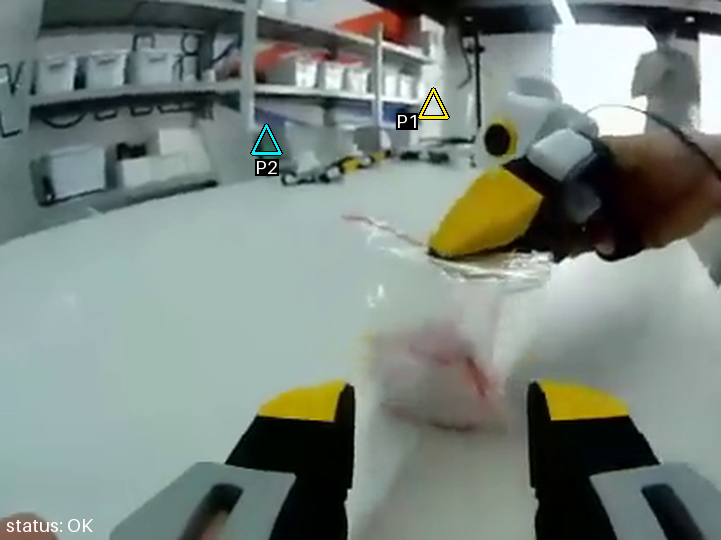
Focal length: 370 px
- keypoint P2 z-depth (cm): 276.3
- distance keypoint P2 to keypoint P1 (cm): 278.7
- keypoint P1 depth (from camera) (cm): 455.5
